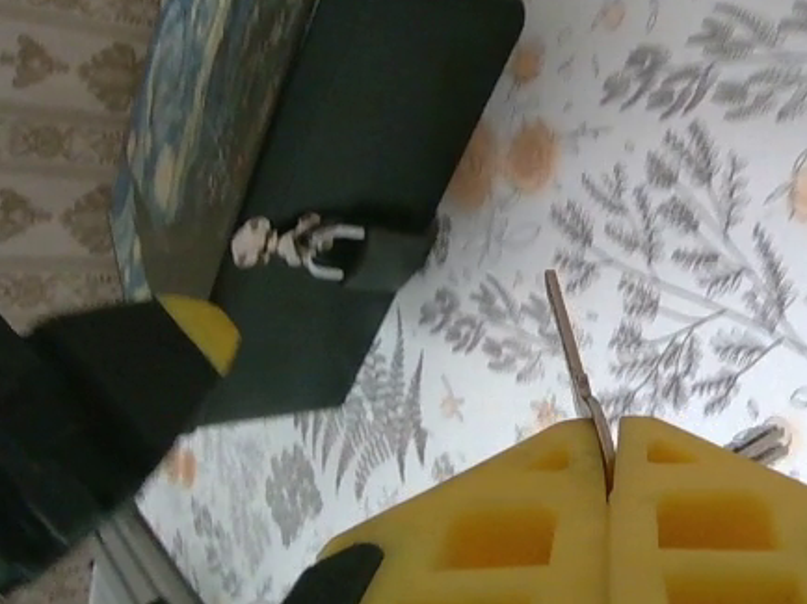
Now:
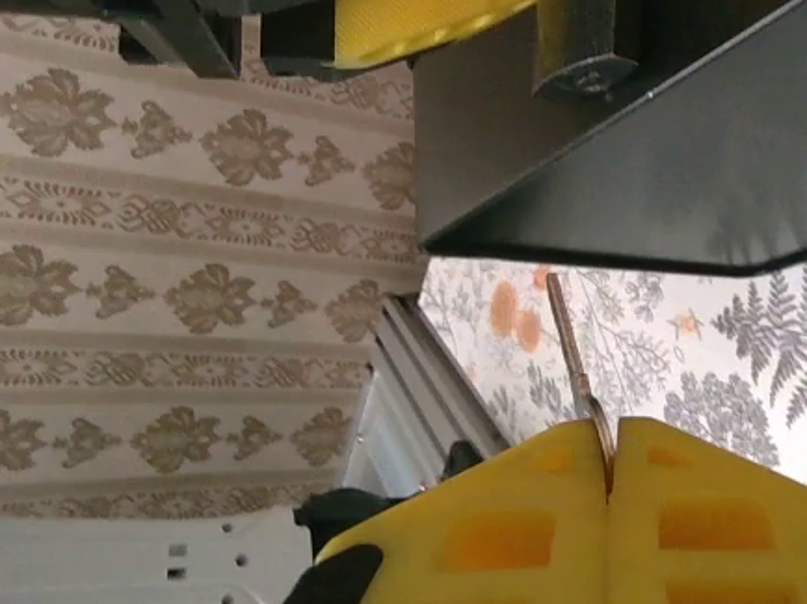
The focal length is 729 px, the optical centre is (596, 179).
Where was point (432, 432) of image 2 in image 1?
[136, 601]
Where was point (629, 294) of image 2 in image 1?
hidden
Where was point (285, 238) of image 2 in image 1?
out of view
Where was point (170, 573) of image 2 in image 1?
out of view
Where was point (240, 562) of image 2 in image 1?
out of view
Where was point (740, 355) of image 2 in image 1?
[296, 426]
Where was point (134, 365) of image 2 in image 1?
out of view
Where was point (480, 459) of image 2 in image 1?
out of view
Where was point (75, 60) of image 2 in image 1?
out of view
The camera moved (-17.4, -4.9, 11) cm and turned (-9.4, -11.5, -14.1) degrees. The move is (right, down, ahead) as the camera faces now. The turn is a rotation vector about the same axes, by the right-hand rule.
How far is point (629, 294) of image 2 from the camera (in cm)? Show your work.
In image 1: hidden, so can't triangulate
Depth ≈ 41.9 cm
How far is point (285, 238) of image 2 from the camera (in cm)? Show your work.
In image 1: out of view, so can't triangulate
Depth ≈ 65.2 cm
